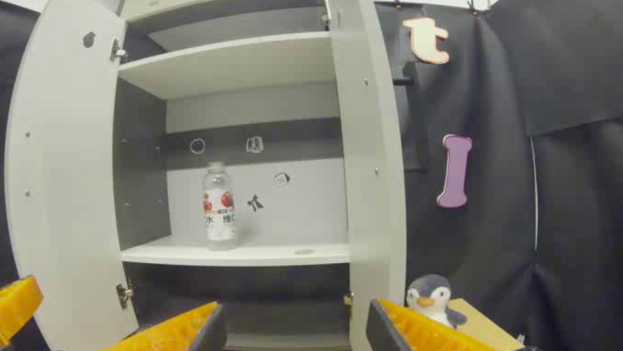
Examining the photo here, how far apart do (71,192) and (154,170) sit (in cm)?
33.4

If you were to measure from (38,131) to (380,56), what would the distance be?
0.480 meters

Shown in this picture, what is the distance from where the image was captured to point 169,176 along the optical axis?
802 mm

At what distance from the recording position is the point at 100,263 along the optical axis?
0.431m

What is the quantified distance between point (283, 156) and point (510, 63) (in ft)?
3.375

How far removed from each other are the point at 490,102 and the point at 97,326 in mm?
1388

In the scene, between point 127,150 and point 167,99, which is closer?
point 127,150

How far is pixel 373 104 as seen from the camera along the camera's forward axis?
0.270 metres

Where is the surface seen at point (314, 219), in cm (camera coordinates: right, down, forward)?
(0.8, 13.4, 79.8)

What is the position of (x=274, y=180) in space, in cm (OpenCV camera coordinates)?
(-10.1, 1.4, 80.8)

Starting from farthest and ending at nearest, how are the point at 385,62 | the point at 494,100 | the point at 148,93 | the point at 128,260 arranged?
1. the point at 494,100
2. the point at 148,93
3. the point at 128,260
4. the point at 385,62

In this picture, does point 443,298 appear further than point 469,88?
No

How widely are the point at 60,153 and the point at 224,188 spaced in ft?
1.136

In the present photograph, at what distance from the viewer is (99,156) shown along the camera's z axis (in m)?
0.470

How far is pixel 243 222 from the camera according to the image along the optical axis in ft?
2.639

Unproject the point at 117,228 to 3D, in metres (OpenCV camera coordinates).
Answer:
(-0.406, 0.122, 0.514)

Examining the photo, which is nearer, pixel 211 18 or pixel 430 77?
pixel 211 18

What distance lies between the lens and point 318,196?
801 mm

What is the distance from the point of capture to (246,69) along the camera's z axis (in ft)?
2.110

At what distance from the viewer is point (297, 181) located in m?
0.805

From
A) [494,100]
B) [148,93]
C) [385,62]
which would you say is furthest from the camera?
[494,100]

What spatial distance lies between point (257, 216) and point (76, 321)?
56.2 cm

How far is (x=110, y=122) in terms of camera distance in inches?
19.96
